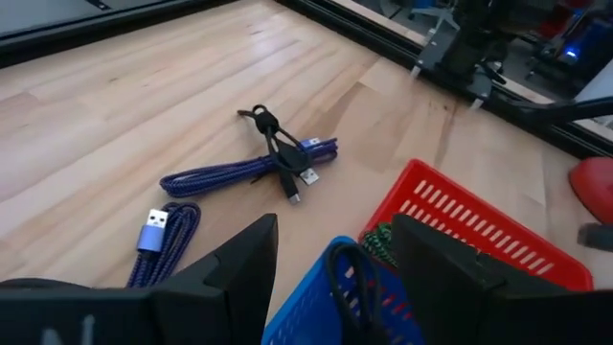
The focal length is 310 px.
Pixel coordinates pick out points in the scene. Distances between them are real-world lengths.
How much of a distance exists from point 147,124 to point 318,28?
0.357 meters

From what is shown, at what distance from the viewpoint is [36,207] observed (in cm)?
20.8

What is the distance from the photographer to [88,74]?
0.305 metres

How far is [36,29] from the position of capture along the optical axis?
0.980 ft

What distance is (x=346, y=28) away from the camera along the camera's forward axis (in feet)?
1.740

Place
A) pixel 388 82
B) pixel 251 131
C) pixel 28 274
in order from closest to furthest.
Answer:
pixel 28 274 < pixel 251 131 < pixel 388 82

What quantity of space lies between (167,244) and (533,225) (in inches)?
14.26

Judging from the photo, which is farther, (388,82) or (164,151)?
(388,82)

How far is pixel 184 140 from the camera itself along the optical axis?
28.2cm

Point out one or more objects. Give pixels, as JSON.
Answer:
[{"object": "blue USB cables", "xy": [259, 168]}]

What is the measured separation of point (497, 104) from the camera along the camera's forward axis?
477 millimetres

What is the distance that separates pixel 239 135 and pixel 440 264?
0.852 feet

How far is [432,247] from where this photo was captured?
3.04 inches

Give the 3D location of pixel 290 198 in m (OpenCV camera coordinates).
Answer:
(-0.016, 0.020, 0.267)

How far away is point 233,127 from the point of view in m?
0.310

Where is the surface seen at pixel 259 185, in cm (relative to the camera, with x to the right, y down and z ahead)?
(-4.4, 0.8, 27.2)

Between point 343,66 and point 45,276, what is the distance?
1.348 ft

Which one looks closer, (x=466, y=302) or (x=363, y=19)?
(x=466, y=302)
